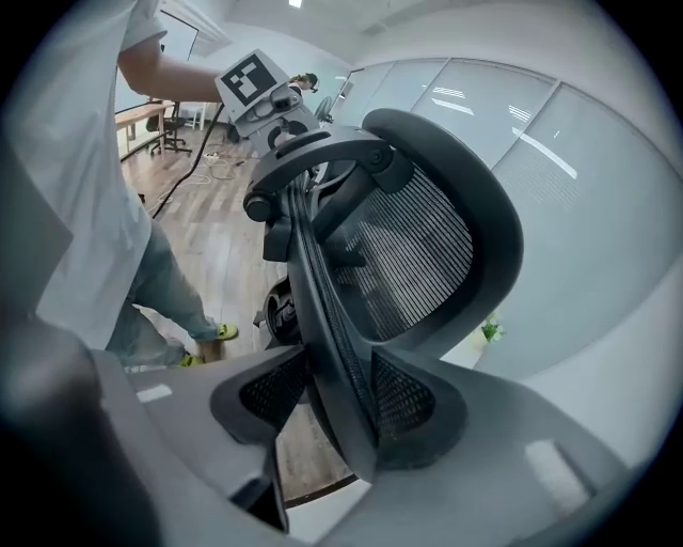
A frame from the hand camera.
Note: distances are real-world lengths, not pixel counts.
point-to-point distance point x=240, y=293–point x=220, y=163 - 197.1 cm
point x=208, y=244 → point x=238, y=345 length - 78.9 cm
point x=265, y=279-point x=249, y=223 closer to camera - point x=265, y=279
point x=220, y=163/point x=240, y=293 closer to camera - point x=240, y=293
depth reading for point x=238, y=345 - 78.2 cm
depth to point x=208, y=244 - 102.4 cm
Euclidean point x=249, y=223–point x=243, y=302 - 75.8 cm
